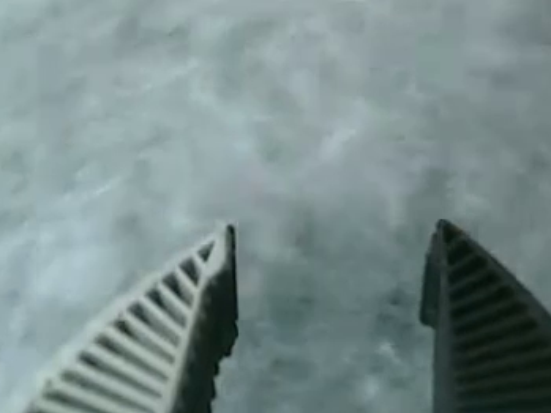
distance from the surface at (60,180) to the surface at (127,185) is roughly 1.5 centimetres
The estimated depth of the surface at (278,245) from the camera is 15.3 centimetres.
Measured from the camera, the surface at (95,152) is 15.9 centimetres away.
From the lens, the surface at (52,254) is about 15.5 centimetres away.
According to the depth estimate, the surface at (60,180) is 15.8 centimetres from the camera.
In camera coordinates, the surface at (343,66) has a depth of 16.0 centimetres.
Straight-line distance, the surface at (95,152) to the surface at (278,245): 4.6 centimetres.
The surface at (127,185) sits 15.7 centimetres from the camera.
